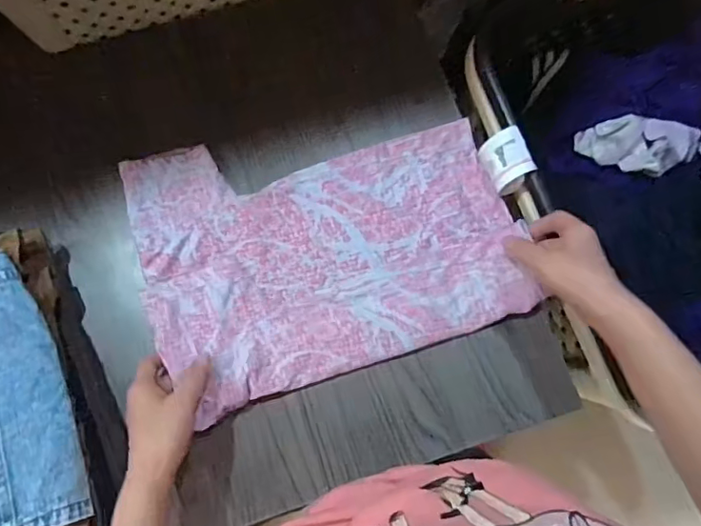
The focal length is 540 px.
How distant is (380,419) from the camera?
23.08 inches

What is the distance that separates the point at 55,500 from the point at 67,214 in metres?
0.329

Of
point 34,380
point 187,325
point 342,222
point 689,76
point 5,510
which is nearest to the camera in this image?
point 5,510

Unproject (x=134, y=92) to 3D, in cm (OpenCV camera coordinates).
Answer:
(-28.8, -22.7, 70.6)

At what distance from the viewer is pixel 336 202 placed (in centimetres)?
63.2

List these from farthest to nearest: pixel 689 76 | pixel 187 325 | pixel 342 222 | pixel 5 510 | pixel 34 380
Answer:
pixel 689 76 → pixel 342 222 → pixel 187 325 → pixel 34 380 → pixel 5 510

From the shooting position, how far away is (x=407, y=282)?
61.0 cm

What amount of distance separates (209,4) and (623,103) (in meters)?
0.649

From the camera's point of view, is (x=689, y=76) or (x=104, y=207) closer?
(x=104, y=207)

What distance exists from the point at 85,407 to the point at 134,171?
0.270 m

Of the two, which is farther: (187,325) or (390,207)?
(390,207)

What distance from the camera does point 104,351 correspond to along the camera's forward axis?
577 mm

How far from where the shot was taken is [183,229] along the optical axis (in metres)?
0.611

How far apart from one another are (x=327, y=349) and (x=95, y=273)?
276mm

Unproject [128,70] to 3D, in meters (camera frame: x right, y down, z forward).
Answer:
(-0.294, -0.255, 0.697)

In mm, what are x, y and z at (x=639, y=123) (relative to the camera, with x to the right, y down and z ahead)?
(384, -186, 747)

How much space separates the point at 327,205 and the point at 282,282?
10.5 cm

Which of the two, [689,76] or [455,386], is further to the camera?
[689,76]

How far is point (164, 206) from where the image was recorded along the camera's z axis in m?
0.619

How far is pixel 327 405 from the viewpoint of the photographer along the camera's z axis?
23.03 inches

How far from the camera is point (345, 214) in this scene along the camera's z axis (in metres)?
0.630

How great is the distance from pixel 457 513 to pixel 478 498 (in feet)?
0.052

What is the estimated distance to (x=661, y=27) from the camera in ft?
2.458
